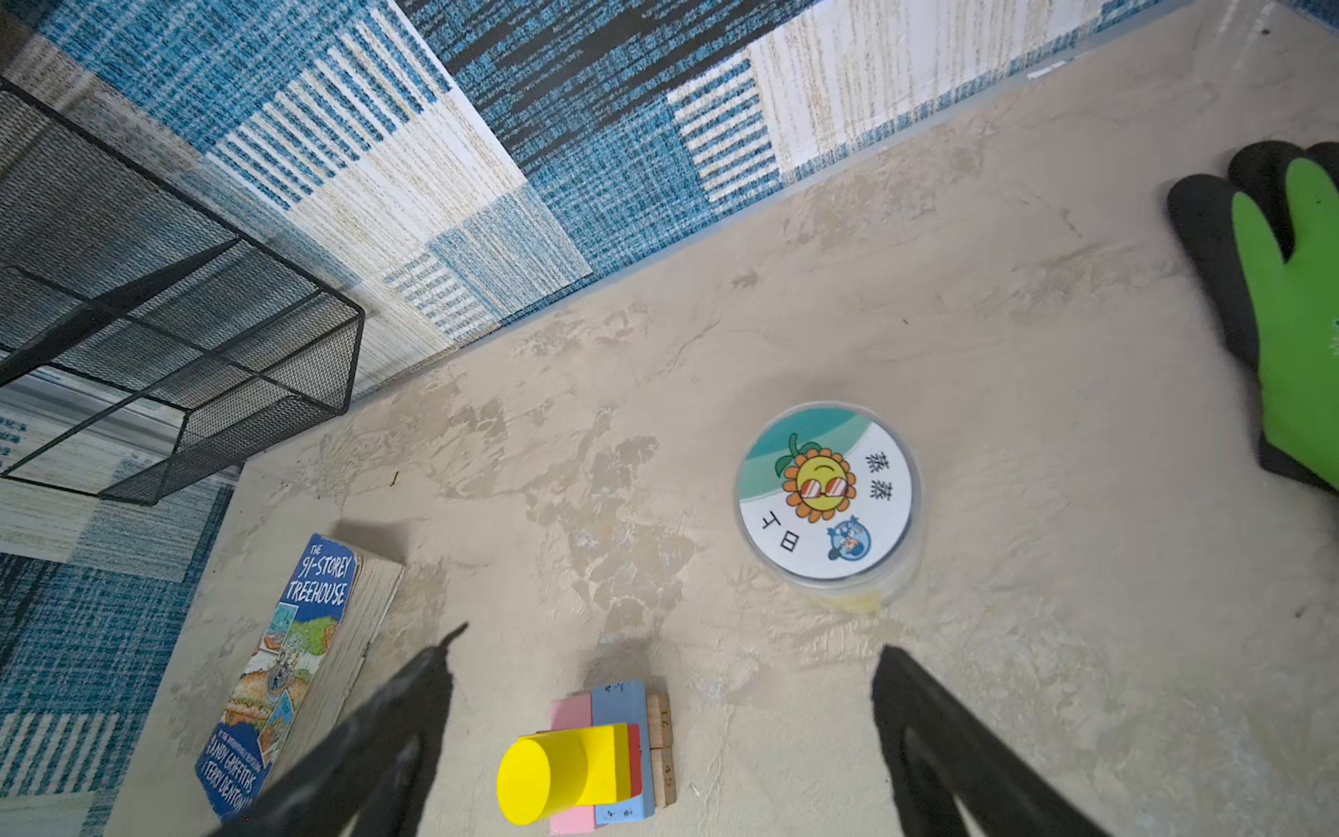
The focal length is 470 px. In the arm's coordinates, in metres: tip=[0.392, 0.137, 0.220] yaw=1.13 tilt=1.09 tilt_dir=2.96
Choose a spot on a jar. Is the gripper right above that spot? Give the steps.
Jar: at (825, 492)
Going straight down, the gripper lands at: (828, 711)
Error right in the image: about 0.028 m
Error up in the image: about 0.076 m
Image right, in the arm's axes = (cos(yaw), sin(yaw)) = (cos(1.13), sin(1.13)) = (0.427, 0.904)
Image up, in the arm's axes = (-sin(yaw), cos(yaw)) = (-0.904, 0.427)
Move = error right * image right + error up * image up = 0.028 * (0.427, 0.904) + 0.076 * (-0.904, 0.427) = (-0.057, 0.058) m
Target = tip + move = (0.392, 0.137) + (-0.057, 0.058) = (0.335, 0.195) m
Length of the move = sqrt((-0.057)^2 + 0.058^2) = 0.081 m
Lined up (within 0.02 m)? 0.081 >= 0.02, so no
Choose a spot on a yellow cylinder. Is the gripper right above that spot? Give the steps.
Yellow cylinder: at (539, 778)
Going straight down, the gripper lands at: (828, 711)
Error right in the image: about -0.116 m
Error up in the image: about -0.024 m
Image right, in the arm's axes = (cos(yaw), sin(yaw)) = (cos(1.13), sin(1.13)) = (0.427, 0.904)
Image up, in the arm's axes = (-sin(yaw), cos(yaw)) = (-0.904, 0.427)
Move = error right * image right + error up * image up = -0.116 * (0.427, 0.904) + (-0.024) * (-0.904, 0.427) = (-0.028, -0.115) m
Target = tip + move = (0.392, 0.137) + (-0.028, -0.115) = (0.364, 0.022) m
Length of the move = sqrt((-0.028)^2 + (-0.115)^2) = 0.118 m
Lined up (within 0.02 m)? 0.118 >= 0.02, so no
